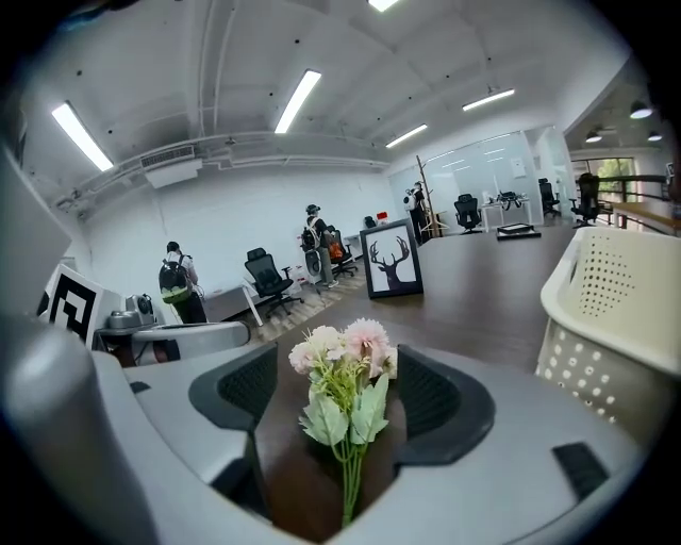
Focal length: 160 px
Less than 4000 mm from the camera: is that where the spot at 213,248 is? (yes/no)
Yes.

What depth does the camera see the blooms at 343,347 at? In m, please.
Approximately 0.176 m.

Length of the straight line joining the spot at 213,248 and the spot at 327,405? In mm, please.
Approximately 3507 mm.

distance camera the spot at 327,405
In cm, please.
Approximately 13.5 cm.

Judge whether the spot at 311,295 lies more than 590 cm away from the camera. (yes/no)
No.

